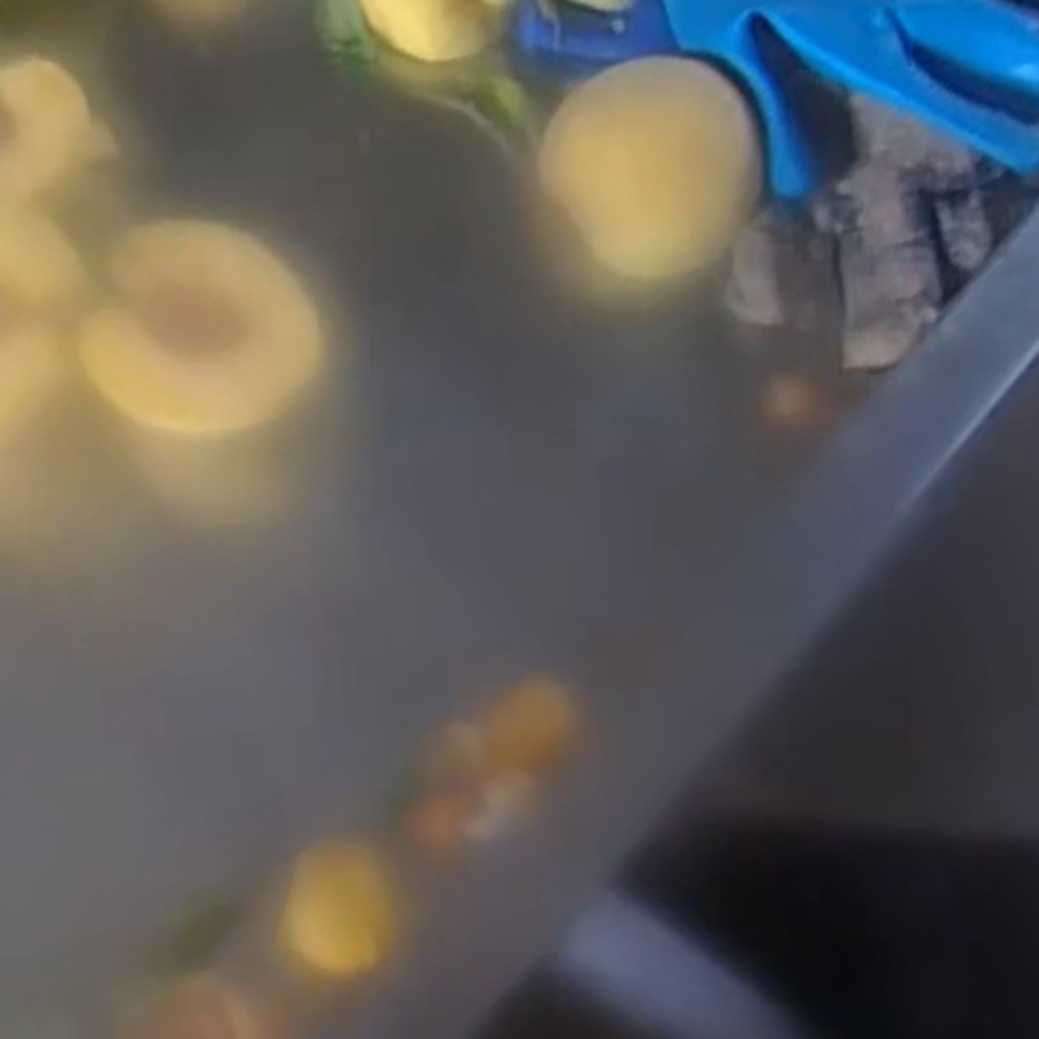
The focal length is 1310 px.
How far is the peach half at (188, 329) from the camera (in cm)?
40.4
